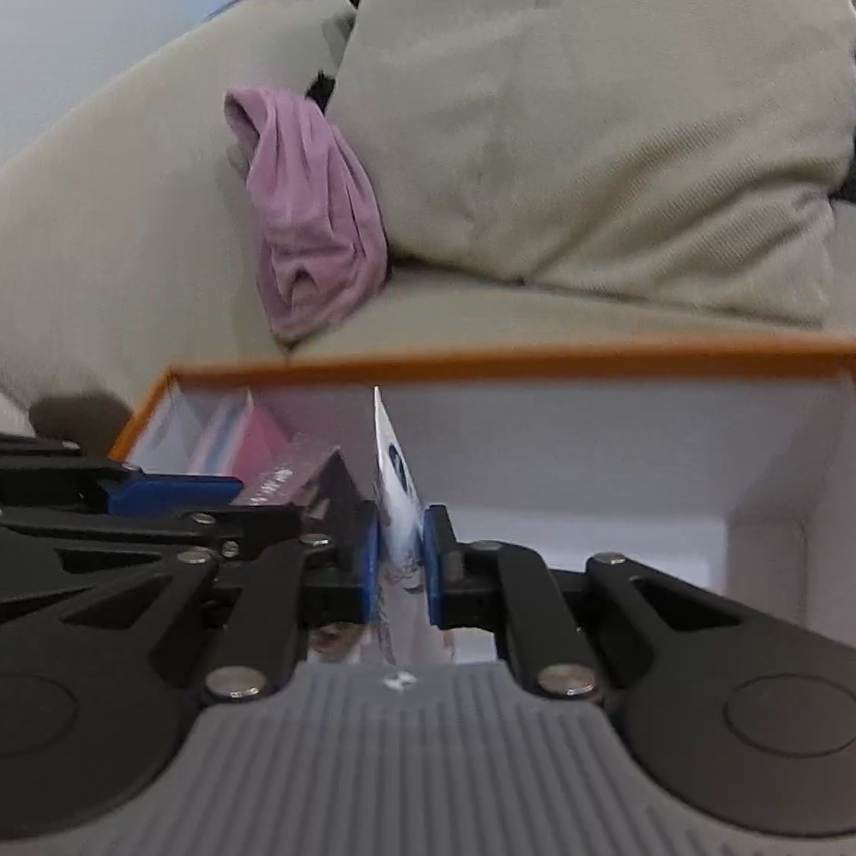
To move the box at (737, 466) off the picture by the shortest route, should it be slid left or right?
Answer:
right
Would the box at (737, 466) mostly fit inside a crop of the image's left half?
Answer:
no
